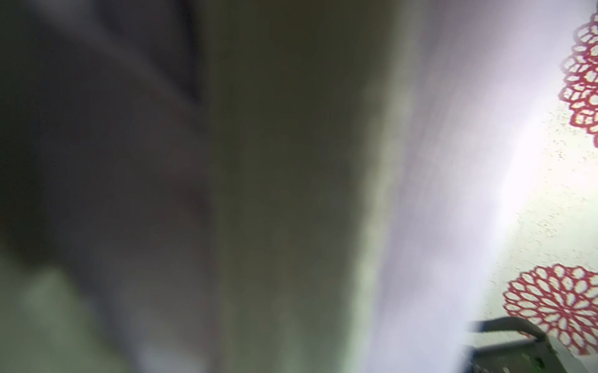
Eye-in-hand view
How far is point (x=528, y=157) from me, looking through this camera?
About 7.3 cm
